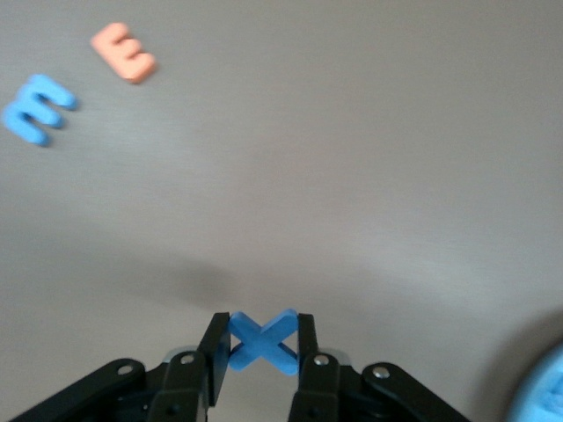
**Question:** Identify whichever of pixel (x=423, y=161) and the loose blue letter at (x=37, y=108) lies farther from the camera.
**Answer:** pixel (x=423, y=161)

